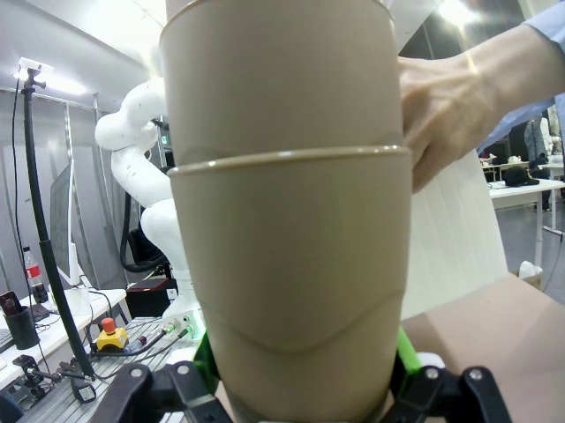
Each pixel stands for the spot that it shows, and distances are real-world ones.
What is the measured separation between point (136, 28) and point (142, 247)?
7.084 ft

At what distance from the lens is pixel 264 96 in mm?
60

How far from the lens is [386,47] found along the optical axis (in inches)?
2.65

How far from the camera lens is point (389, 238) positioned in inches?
2.86

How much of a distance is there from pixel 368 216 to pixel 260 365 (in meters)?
0.048

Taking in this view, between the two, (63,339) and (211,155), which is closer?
(211,155)

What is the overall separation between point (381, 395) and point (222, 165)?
0.297 ft

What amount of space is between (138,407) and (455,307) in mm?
555

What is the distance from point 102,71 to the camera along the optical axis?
124.88 inches

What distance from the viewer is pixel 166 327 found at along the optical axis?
80.0 cm

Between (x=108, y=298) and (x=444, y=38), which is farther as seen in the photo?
(x=444, y=38)

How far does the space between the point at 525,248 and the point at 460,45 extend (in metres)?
4.196

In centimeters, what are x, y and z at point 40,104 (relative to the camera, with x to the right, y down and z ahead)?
(-304.0, -149.5, 294.8)

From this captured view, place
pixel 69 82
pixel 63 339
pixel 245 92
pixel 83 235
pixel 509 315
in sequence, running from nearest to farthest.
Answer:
1. pixel 245 92
2. pixel 509 315
3. pixel 63 339
4. pixel 69 82
5. pixel 83 235

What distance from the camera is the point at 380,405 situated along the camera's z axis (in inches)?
3.80

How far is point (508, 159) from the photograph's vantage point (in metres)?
5.317

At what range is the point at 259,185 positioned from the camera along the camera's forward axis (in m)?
0.062

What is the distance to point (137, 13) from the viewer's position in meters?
2.133

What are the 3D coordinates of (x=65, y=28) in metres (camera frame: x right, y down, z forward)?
(-1.885, -1.703, 1.909)

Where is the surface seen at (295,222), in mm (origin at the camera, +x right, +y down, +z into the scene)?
(3, 0, 64)

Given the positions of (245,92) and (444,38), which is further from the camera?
(444,38)

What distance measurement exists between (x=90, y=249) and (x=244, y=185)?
15.242 feet

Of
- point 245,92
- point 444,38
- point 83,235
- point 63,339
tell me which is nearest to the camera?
point 245,92
